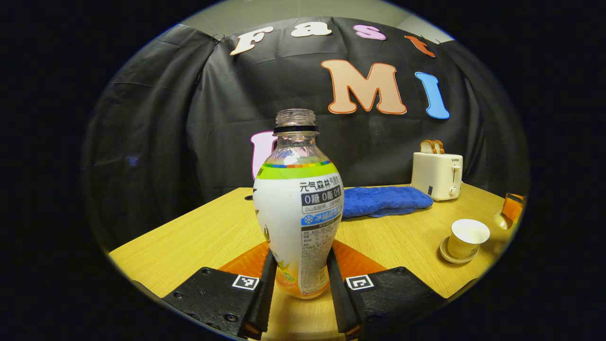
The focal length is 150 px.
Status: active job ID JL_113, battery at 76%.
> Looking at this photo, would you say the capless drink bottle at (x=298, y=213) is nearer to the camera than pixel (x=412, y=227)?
yep
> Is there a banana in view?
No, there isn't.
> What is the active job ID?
The active job ID is JL_113.
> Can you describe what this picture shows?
A gripper is around an open plastic drink bottle on a wooden table, with a blue cloth, a cream toaster holding bread and a white cup behind it, and colourful letters on a black curtain.
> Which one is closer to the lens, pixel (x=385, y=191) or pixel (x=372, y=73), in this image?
pixel (x=385, y=191)
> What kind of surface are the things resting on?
They are on a light wooden table.
